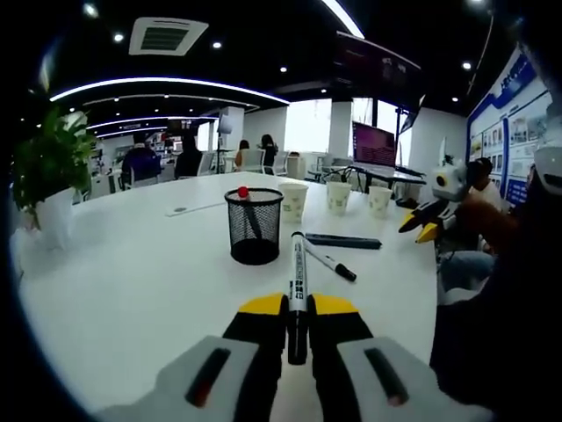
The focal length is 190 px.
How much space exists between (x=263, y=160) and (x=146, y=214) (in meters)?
3.038

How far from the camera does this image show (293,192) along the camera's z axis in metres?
0.398

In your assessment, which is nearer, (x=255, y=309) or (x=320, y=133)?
(x=255, y=309)

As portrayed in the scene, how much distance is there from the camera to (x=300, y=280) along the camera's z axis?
0.132 m

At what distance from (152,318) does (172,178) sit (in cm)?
299.9

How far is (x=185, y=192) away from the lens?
2.170 ft

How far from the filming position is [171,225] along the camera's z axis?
1.215ft

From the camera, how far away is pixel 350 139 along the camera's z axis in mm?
4366

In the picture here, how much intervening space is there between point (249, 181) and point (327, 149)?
4350 mm

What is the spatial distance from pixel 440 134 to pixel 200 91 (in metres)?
6.250

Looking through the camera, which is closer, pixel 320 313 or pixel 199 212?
pixel 320 313

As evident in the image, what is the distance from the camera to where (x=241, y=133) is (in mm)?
5681

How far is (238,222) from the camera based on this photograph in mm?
249

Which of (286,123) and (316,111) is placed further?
(286,123)

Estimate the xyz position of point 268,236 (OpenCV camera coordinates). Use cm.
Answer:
(-3.5, 3.2, 26.4)

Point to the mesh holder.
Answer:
(255, 227)

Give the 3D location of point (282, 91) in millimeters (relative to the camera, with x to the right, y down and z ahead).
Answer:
(-276, -3286, 4255)

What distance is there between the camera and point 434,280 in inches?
8.95
